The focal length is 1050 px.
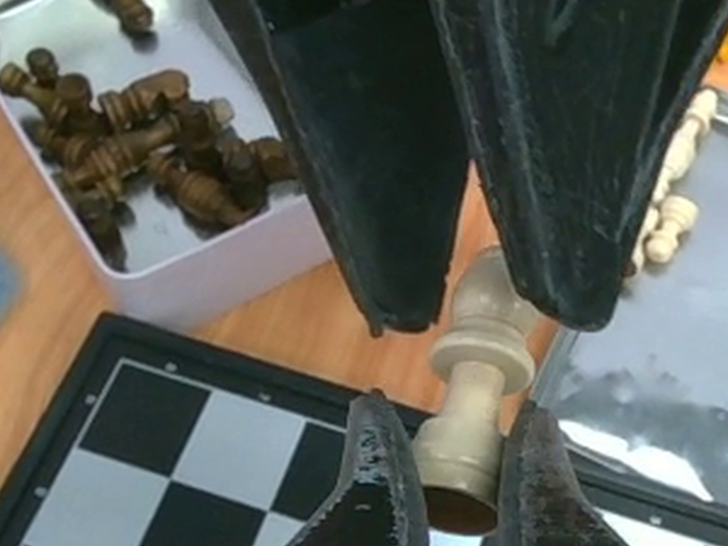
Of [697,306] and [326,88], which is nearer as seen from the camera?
[326,88]

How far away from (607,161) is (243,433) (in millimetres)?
259

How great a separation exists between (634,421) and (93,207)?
0.730 feet

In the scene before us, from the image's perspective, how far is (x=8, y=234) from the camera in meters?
0.441

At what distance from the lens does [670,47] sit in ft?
0.454

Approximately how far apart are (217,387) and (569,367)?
5.23 inches

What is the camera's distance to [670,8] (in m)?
0.139

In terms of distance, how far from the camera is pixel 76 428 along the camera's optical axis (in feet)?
1.222

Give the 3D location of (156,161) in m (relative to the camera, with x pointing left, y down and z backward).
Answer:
(0.083, -0.045, -0.441)

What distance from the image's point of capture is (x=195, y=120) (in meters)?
0.442

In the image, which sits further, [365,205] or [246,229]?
[246,229]

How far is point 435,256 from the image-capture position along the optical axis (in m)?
0.163

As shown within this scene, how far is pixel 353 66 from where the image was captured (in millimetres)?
159

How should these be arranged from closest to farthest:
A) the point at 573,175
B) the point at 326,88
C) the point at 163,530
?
the point at 573,175 → the point at 326,88 → the point at 163,530

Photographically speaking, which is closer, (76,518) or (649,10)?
(649,10)

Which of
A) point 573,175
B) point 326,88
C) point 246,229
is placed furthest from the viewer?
point 246,229

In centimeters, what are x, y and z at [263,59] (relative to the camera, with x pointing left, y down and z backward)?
(1.4, -3.0, -15.3)

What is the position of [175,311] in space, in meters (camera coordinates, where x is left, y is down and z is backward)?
(0.068, 0.015, -0.399)

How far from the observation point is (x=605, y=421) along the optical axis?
389 millimetres

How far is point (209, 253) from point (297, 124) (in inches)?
9.06

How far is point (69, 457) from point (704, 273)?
0.257 metres

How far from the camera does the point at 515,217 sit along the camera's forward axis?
5.06 inches
